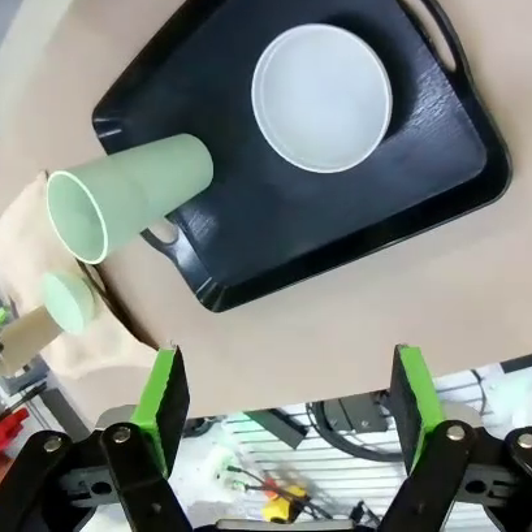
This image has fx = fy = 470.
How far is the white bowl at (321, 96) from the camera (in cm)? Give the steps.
True size ≈ 11.5 cm
Opposite edges: (321, 24), (321, 172)
Apparent size = 172 - 24 = 148 px
Distance = focal length × true size / apparent size = 470 × 11.5 / 148 = 36.5 cm
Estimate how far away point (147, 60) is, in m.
0.457
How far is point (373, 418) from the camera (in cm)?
71.8
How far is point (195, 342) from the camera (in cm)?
64.7
